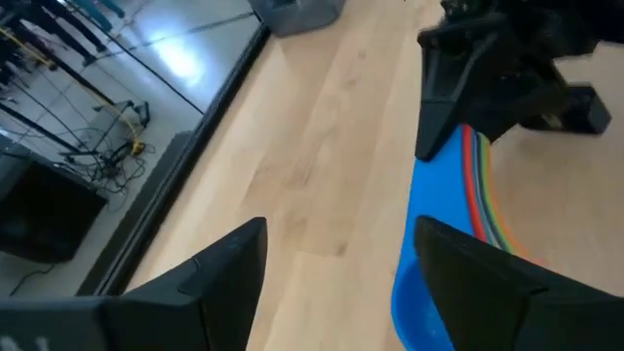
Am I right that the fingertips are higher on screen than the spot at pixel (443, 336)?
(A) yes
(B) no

A

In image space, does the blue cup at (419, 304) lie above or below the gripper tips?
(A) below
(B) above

A

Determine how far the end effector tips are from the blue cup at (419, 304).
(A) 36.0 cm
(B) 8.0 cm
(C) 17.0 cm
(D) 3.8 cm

B

